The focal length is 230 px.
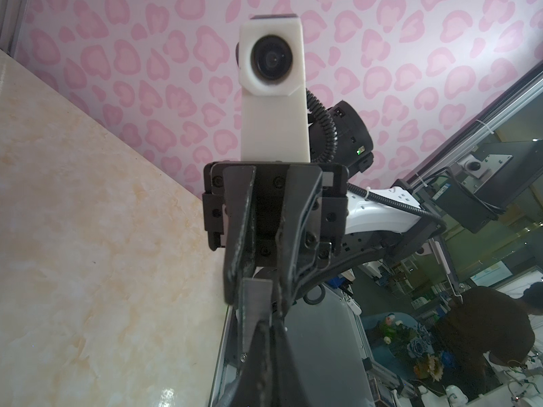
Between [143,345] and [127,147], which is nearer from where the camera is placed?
[143,345]

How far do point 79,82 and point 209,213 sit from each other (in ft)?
2.253

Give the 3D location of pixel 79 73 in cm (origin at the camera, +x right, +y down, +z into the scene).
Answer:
(-49.3, -31.3, 57.6)

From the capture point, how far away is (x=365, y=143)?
215 millimetres

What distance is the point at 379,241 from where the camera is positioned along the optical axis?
0.362 metres

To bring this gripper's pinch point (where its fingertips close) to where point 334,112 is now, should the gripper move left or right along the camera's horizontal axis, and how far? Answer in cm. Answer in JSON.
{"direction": "right", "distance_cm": 6.6}

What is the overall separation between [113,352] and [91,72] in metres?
0.623

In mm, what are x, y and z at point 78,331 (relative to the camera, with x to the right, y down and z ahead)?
(-259, 161, 302)

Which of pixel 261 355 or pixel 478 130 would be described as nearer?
pixel 261 355

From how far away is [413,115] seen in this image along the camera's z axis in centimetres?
61.6

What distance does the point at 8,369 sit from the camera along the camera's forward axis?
0.242 metres

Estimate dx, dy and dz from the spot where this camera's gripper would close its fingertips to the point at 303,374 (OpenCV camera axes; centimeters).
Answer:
(7.4, 31.5, 42.8)

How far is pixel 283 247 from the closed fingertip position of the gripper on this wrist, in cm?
3.5

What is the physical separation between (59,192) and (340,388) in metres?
0.736

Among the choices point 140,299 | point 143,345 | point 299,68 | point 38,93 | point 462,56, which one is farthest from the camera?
point 462,56

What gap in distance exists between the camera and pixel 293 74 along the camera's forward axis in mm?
127

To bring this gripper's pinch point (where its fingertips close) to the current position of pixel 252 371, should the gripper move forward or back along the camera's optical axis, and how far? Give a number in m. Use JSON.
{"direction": "back", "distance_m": 0.028}

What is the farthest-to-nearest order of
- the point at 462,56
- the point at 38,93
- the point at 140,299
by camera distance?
the point at 462,56 → the point at 38,93 → the point at 140,299

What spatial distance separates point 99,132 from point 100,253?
331 mm

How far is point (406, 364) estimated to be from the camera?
117.5 cm

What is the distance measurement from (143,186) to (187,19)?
38.2 cm

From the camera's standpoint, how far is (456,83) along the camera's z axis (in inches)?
22.78

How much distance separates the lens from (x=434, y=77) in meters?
0.574

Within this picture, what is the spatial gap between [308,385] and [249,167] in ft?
1.825

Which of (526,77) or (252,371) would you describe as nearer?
(252,371)

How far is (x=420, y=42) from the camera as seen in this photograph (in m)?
0.541

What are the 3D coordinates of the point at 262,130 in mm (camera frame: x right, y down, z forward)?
(-7, -46, 155)
